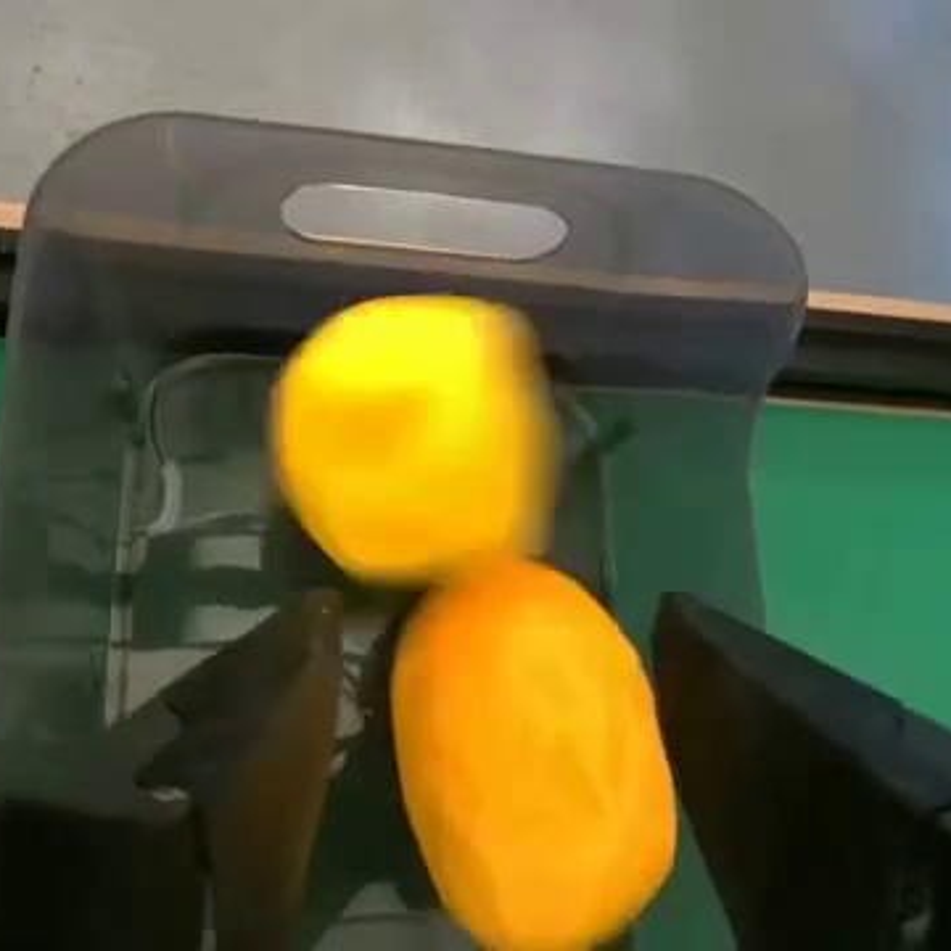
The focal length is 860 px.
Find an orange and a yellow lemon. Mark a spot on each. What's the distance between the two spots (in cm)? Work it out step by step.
Orange: pixel (524, 701), depth: about 15.1 cm
Yellow lemon: pixel (413, 413), depth: about 15.5 cm
Gap across the image: about 5.5 cm
Depth gap = 15.5 - 15.1 = 0.4 cm
Total distance = sqrt(gap across the image^2 + depth gap^2) = sqrt(5.5^2 + 0.4^2) = 5.5 cm
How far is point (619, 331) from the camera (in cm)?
20.0
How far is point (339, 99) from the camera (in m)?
1.194
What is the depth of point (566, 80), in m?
1.279
